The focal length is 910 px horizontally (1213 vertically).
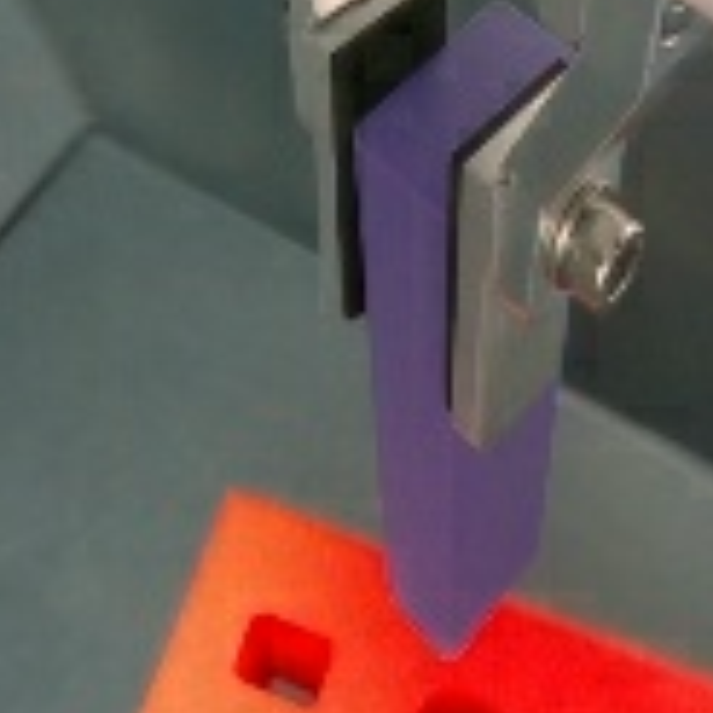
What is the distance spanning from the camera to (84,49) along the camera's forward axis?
0.560m

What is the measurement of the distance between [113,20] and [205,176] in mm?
81

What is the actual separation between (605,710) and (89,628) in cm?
23.7

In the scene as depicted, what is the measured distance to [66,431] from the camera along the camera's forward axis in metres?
0.476

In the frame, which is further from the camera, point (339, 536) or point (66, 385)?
point (66, 385)

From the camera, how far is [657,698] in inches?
13.59

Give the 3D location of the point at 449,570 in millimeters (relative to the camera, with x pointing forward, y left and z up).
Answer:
(283, -30, -51)

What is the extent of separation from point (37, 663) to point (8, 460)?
91mm

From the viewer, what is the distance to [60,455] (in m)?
0.469

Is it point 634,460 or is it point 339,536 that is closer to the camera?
point 339,536

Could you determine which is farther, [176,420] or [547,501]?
[176,420]

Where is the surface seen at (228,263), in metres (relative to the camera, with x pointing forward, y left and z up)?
(0.528, 0.072, 0.039)

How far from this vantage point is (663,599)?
0.419 meters

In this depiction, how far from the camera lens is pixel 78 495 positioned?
1.500 feet

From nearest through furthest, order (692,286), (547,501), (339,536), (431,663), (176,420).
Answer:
(431,663)
(339,536)
(692,286)
(547,501)
(176,420)

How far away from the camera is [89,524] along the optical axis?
44.9 centimetres

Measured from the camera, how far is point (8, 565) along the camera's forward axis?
440mm

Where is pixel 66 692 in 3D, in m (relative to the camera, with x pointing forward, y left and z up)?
(0.408, 0.132, -0.115)

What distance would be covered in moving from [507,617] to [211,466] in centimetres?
17.2

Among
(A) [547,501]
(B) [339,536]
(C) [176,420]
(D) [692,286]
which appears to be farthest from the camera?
(C) [176,420]

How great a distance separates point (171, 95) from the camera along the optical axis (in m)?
0.539

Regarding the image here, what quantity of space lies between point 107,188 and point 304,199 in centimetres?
12.8

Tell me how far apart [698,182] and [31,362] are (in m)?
0.345
